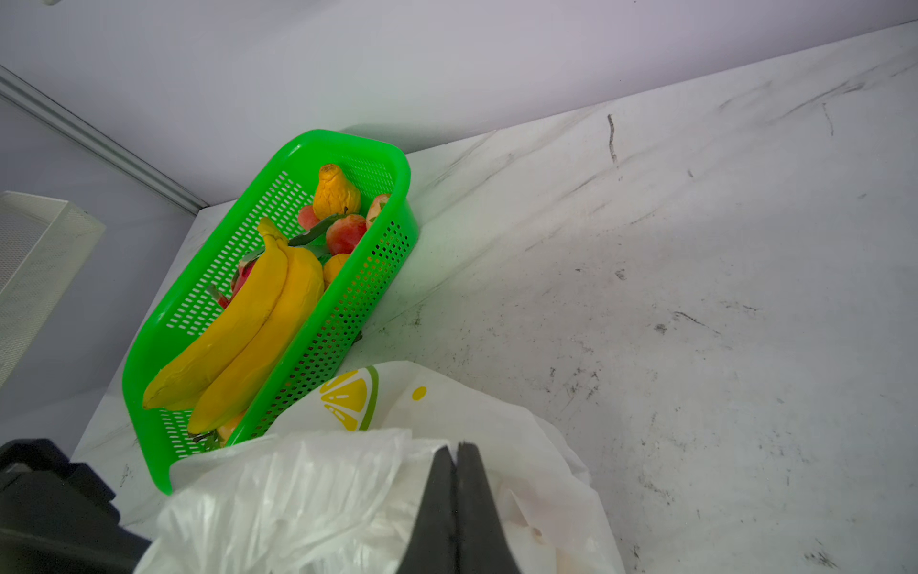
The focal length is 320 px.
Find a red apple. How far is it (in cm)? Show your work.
Pixel: (345, 232)
Opposite edges: (331, 253), (357, 214)
Apparent span = √((357 − 331)² + (253 − 214)²) = 47 px
Physical span ≈ 5.6 cm
Depth = focal length × physical span ÷ apparent span = 320 × 5.6 ÷ 47 = 38.1 cm
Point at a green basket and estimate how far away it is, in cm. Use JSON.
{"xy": [374, 164], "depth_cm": 38.7}
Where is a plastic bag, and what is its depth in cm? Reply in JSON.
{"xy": [263, 501], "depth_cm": 10.6}
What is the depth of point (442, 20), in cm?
36.1
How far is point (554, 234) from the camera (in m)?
0.343
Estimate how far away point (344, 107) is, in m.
0.473
